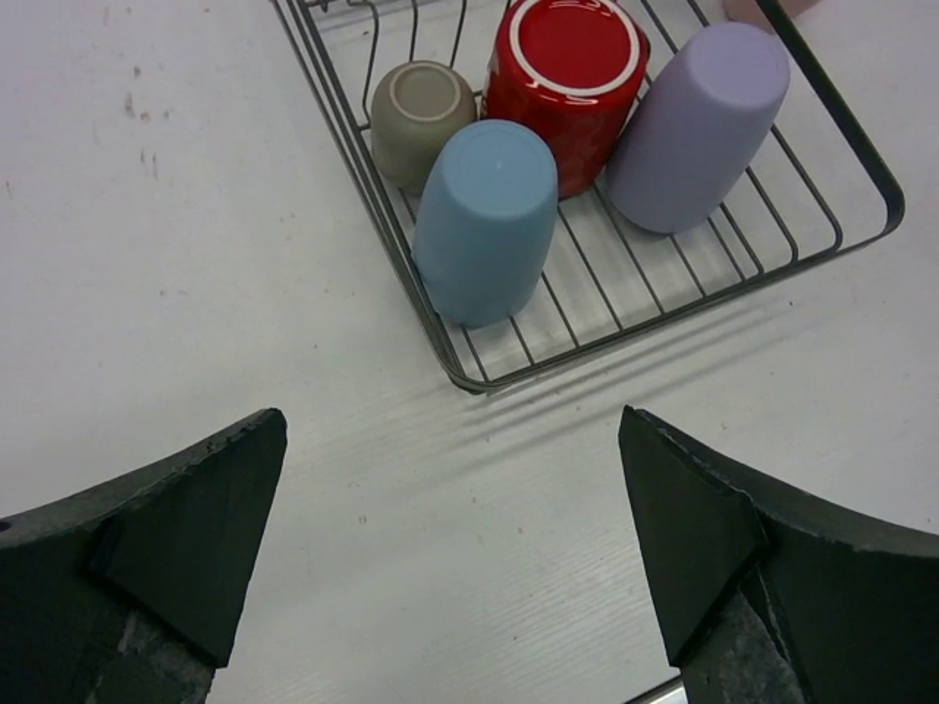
the light blue cup @ (487, 213) breadth (meters): 0.06
the lavender tumbler breadth (meters): 0.07
longest side of the lavender tumbler (meters): 0.12
3D distance between the lavender tumbler @ (706, 116) and the red mug @ (568, 62) (meters): 0.08
the light blue cup @ (487, 213) depth estimate (meters): 0.24
